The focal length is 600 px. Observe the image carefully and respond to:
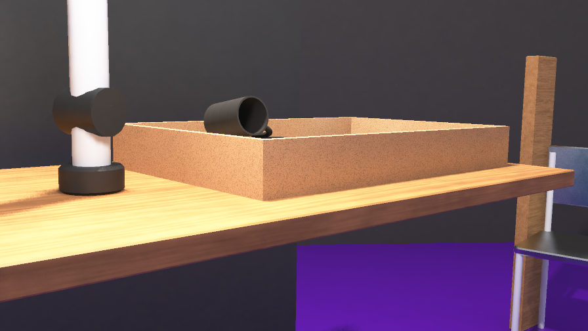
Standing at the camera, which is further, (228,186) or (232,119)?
(232,119)

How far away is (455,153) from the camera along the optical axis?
3.321ft

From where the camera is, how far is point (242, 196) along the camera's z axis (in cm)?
76.4

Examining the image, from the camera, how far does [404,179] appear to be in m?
0.925

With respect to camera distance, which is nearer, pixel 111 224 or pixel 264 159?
pixel 111 224

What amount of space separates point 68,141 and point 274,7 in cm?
63.8

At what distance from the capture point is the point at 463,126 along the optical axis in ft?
3.892

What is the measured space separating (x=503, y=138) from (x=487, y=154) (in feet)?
0.190

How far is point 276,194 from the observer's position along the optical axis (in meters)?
0.749

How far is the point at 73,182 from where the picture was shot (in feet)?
2.449

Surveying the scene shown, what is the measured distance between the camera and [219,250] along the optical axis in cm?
58.8

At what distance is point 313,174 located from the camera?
78.9cm

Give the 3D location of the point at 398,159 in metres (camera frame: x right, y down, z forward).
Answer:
(0.157, -0.008, 0.908)

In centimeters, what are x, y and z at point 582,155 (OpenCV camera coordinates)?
(125.9, -4.4, 262.3)

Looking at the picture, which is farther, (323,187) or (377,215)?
(323,187)

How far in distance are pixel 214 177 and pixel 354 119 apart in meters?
0.651

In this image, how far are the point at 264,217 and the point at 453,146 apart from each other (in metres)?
0.480
